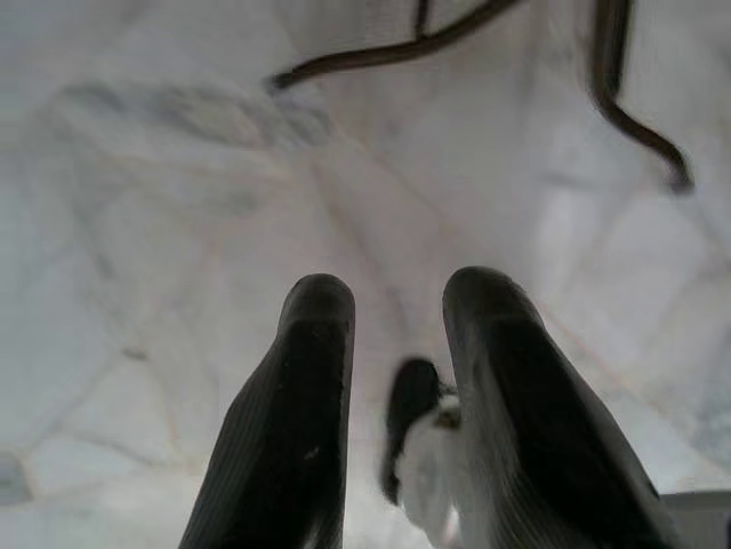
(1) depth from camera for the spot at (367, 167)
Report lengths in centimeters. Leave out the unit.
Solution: 67.1
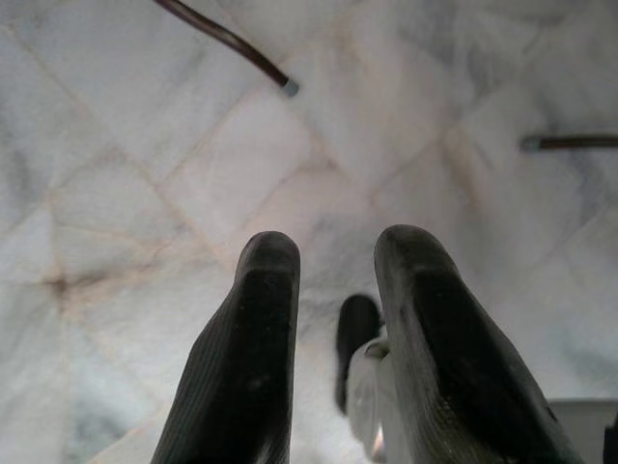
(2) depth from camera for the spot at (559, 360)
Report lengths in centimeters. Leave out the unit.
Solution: 66.9
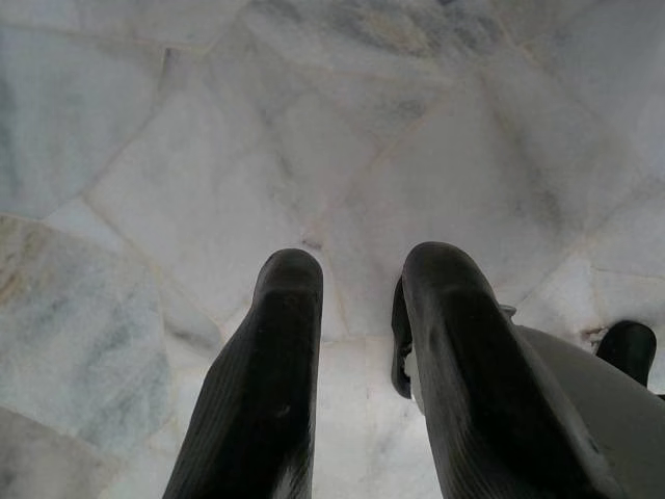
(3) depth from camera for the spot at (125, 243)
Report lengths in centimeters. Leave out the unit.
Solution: 67.8
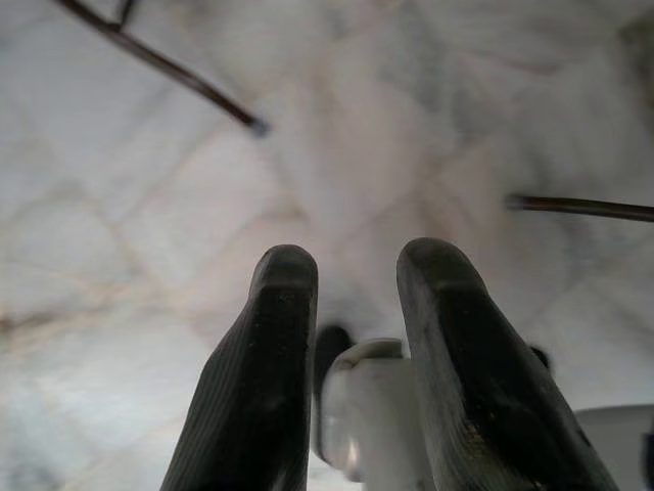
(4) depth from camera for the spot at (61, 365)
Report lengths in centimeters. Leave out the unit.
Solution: 63.8
